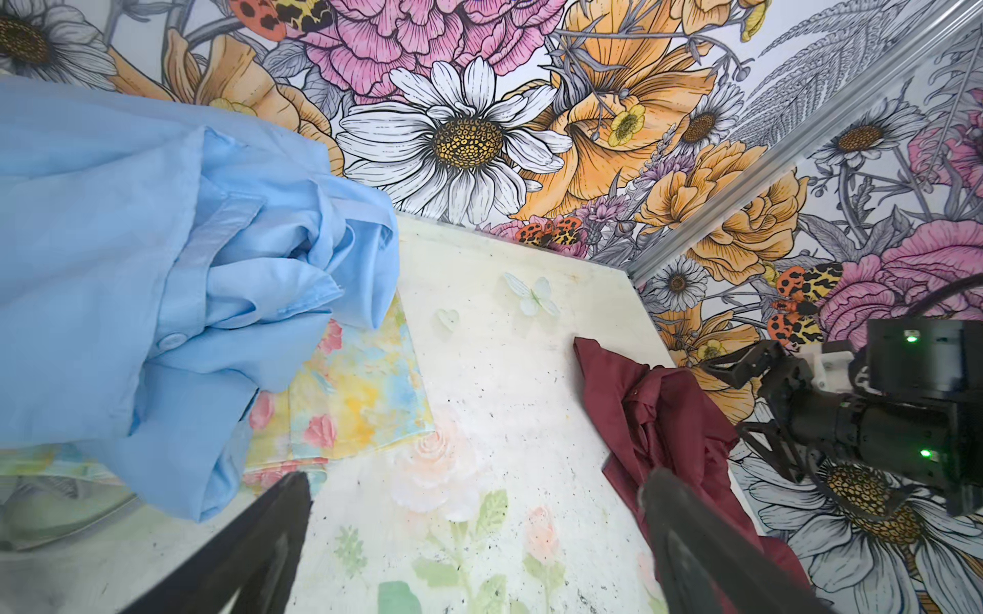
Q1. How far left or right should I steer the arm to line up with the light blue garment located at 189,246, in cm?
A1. 17.2 to the left

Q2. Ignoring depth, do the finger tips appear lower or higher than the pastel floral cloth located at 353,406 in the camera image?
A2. lower

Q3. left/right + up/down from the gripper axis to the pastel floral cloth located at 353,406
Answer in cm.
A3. 12.1 to the left, 15.6 down

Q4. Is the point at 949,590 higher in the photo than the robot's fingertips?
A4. no

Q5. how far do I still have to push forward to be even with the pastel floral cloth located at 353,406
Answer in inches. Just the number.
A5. 7.9

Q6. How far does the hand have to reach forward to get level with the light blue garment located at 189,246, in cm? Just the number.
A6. 13.9

